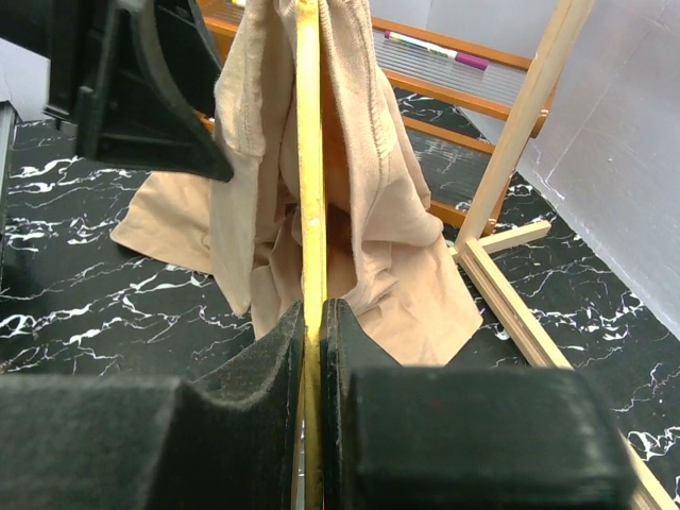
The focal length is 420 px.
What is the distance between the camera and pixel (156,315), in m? 0.454 m.
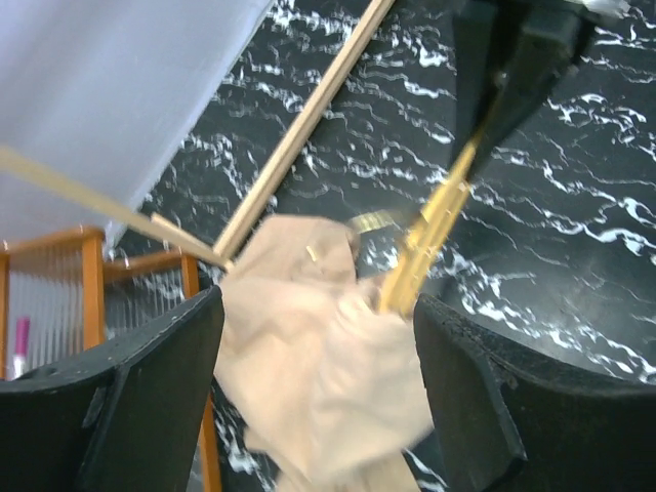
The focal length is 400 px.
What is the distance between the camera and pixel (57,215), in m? 0.550 m.
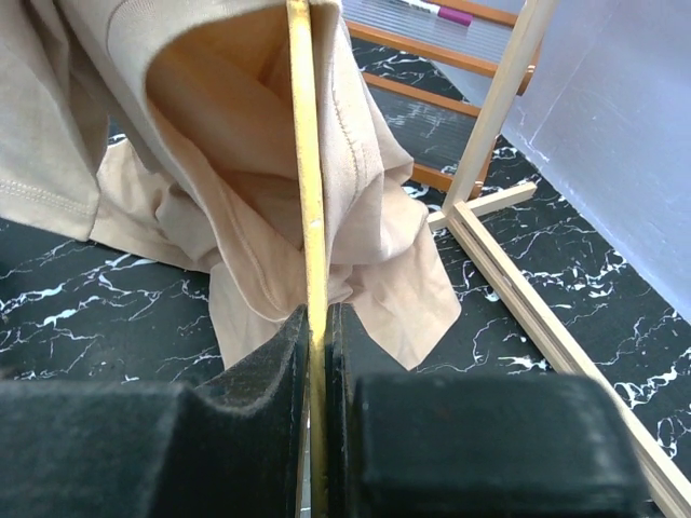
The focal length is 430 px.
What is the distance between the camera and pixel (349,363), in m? 0.092 m.
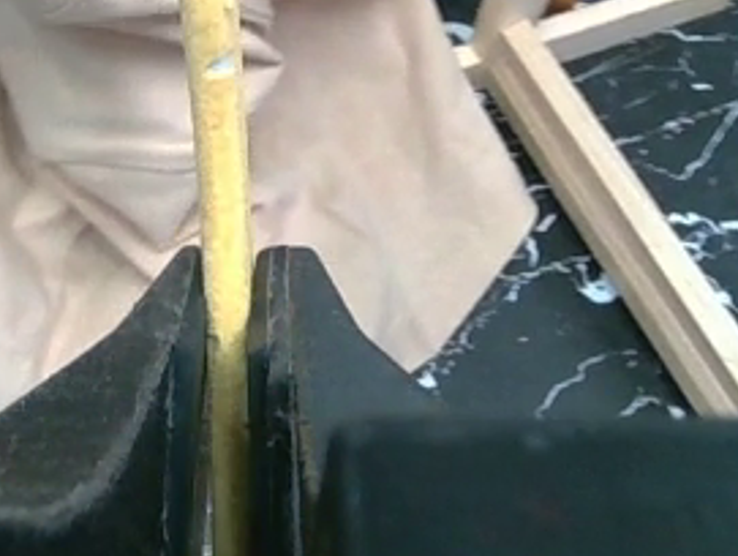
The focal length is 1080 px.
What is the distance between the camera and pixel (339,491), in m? 0.041 m.
